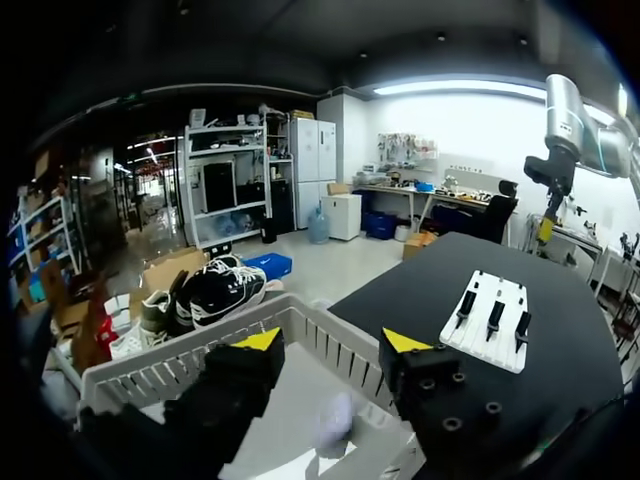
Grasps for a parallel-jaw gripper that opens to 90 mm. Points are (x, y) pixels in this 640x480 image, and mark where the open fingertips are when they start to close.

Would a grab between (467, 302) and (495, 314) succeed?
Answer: No

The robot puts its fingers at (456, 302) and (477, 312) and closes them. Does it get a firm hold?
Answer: Yes

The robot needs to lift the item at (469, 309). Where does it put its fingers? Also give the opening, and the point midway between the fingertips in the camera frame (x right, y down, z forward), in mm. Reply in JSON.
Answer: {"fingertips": [[455, 305], [475, 314]], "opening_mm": 43, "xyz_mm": [232, 104, 315]}

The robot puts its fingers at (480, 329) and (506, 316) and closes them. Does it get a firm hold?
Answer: Yes

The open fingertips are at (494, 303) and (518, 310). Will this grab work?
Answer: No

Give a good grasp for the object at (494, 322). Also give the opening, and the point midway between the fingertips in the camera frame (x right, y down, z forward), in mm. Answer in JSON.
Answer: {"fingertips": [[482, 319], [503, 326]], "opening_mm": 43, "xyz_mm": [269, 122, 270]}

